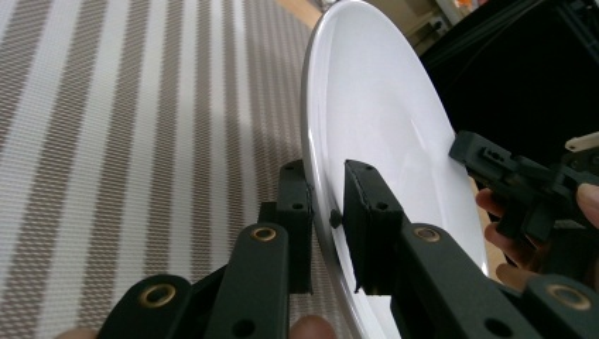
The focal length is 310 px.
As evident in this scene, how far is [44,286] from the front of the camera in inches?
4.43

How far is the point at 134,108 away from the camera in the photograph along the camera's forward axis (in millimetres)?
166

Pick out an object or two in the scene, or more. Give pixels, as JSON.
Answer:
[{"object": "plate", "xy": [375, 120]}]

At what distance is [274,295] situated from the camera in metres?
0.05

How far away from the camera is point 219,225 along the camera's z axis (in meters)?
0.18

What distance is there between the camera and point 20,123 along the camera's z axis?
4.99 inches

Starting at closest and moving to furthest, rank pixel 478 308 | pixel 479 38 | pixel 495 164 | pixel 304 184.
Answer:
pixel 478 308 → pixel 304 184 → pixel 495 164 → pixel 479 38

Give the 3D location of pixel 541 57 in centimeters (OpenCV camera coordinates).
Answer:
(109.5, -50.9, 137.5)

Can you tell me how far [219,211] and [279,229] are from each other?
115 millimetres

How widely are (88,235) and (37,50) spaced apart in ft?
0.30

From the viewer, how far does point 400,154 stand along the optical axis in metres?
0.20

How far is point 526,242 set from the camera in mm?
242

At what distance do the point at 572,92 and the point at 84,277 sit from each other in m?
1.71

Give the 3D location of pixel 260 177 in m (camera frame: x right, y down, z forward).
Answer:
(-0.027, 0.005, 0.214)

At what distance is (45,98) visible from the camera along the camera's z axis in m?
0.14

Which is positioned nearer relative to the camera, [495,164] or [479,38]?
[495,164]

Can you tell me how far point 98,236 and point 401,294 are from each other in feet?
0.41

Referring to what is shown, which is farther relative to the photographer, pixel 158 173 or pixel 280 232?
pixel 158 173
